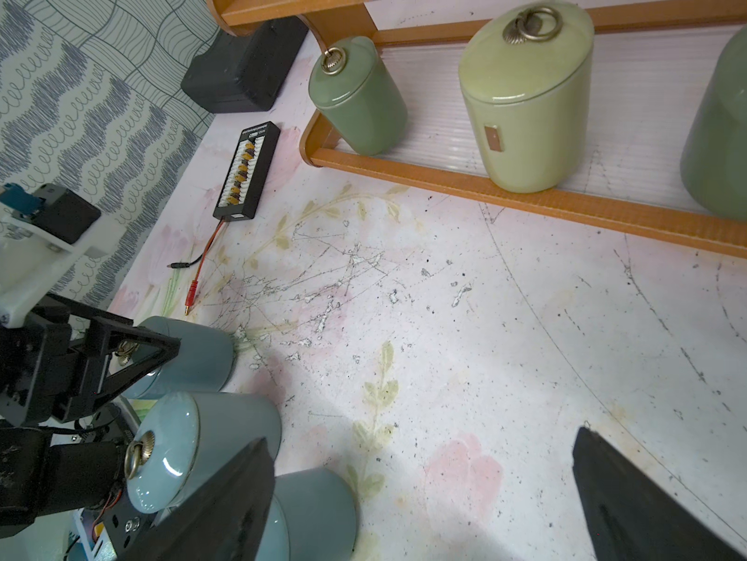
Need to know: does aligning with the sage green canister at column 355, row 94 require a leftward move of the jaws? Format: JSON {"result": true}
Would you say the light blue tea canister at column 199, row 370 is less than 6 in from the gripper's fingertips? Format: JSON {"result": false}
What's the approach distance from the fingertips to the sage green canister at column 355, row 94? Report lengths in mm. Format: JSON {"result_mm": 249}
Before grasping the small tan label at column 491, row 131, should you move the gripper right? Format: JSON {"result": true}
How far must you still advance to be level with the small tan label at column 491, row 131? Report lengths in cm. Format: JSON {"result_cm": 15.9}
